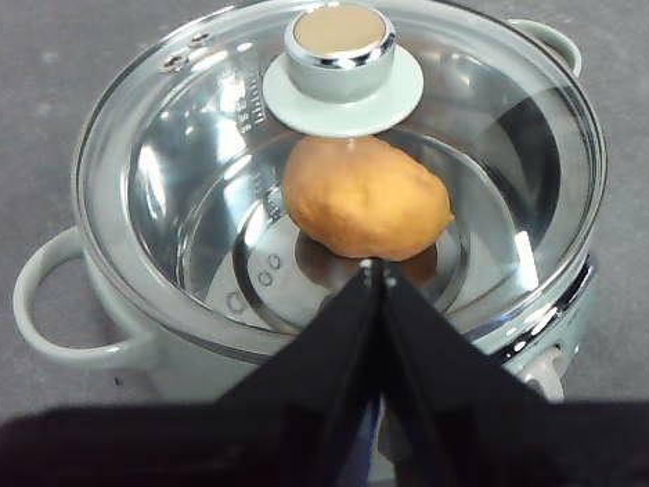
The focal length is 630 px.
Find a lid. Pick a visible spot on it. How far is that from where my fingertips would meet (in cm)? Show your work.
Where the fingertips would meet: pixel (378, 282), depth: about 13.3 cm
Lid: pixel (191, 193), depth: about 33.9 cm
Forward = object depth - fingertip depth = 33.9 - 13.3 = 20.6 cm
Right of the fingertips: about -10.1 cm
Down from the fingertips: about -0.7 cm
Straight-line distance = sqrt(forward^2 + right^2 + down^2) = sqrt(20.6^2 + (-10.1)^2 + (-0.7)^2) = 23.0 cm
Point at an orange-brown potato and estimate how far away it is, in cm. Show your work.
Location: (360, 197)
Opposite edges: (284, 190), (448, 204)
Size in the image = sqrt((448 - 284)^2 + (204 - 190)^2) = 165 px
True size: about 8.8 cm
Distance = focal length * true size / size in the image = 630 * 8.8 / 165 = 33.6 cm
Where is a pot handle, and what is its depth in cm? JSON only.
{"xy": [556, 40], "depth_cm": 37.1}
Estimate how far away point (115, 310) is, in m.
0.254
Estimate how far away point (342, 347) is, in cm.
9.3
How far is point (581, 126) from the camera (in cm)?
30.1
